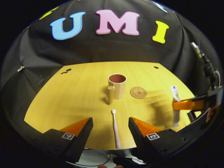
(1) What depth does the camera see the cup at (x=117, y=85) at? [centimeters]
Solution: I'd estimate 27.0 cm.
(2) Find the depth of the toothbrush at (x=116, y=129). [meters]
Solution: It's roughly 0.202 m from the lens.
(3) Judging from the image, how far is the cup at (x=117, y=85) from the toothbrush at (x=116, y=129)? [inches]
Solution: 7.0 in
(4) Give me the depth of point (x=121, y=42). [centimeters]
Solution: Maybe 51.9 cm.
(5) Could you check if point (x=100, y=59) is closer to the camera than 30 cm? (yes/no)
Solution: No.
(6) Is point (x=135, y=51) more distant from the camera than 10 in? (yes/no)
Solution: Yes.
